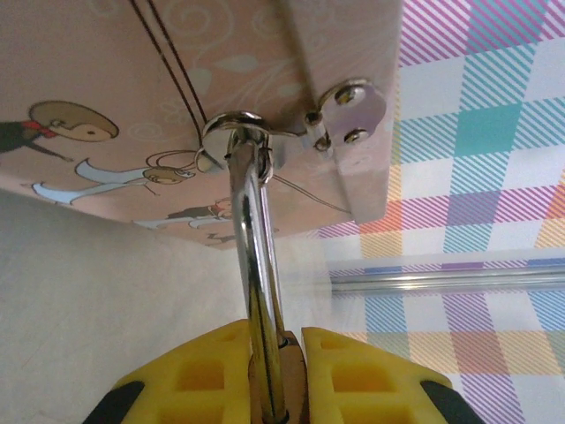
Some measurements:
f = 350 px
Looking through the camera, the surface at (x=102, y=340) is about 13.4 centimeters away.
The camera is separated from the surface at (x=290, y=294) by 43.6 centimeters.
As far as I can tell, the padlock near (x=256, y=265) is 6.0 centimeters from the camera.
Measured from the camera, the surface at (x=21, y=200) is 10.7 centimeters away.
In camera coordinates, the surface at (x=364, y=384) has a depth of 7.2 centimeters.
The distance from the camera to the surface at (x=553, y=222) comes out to 67.0 centimeters.
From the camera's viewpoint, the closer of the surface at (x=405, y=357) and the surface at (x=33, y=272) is the surface at (x=33, y=272).
